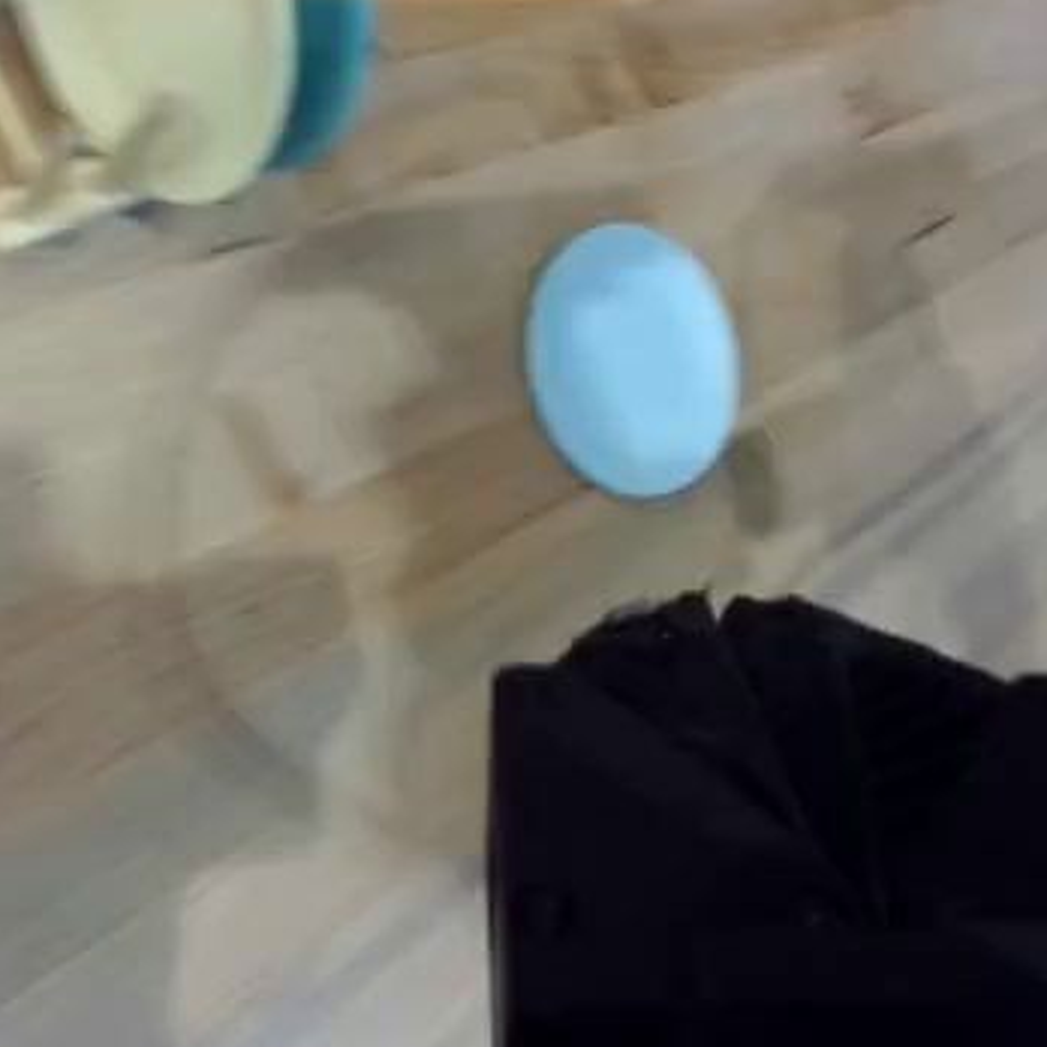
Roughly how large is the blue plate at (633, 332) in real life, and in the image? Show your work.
True size ~ 11.3 cm
Opposite edges: (633, 227), (633, 494)
Apparent size = 494 - 227 = 267 px
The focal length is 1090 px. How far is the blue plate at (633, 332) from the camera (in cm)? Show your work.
Distance from the camera = focal length * true size / apparent size = 1090 * 11.3 / 267 = 46.1 cm
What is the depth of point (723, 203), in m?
0.506
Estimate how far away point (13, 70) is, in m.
0.335
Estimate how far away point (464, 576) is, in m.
0.413
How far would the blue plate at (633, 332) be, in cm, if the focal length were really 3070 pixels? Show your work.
Distance from the camera = focal length * true size / apparent size = 3070 * 11.3 / 267 = 129.9 cm
